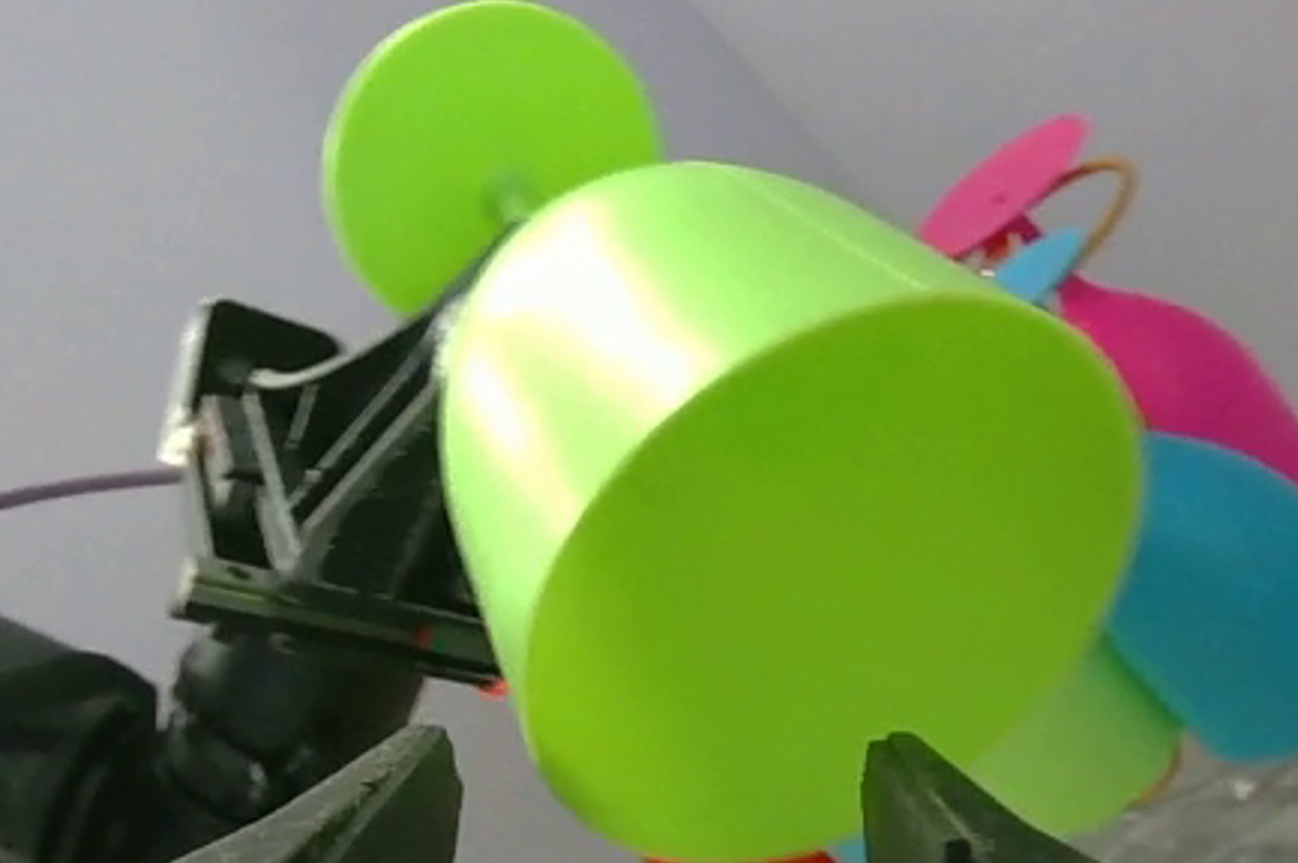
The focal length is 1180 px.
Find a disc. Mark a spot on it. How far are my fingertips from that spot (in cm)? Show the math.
Where the fingertips would meet: at (681, 742), depth ~ 14.9 cm
Disc: at (493, 106), depth ~ 24.4 cm
Forward = object depth - fingertip depth = 24.4 - 14.9 = 9.5 cm
Right of the fingertips ~ -4.1 cm
Down from the fingertips ~ -12.1 cm
Distance = sqrt(forward**2 + right**2 + down**2) = sqrt(9.5**2 + (-4.1)**2 + (-12.1)**2) = 15.9 cm
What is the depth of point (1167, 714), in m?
0.41
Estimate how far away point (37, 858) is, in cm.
28.0
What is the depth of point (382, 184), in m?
0.25
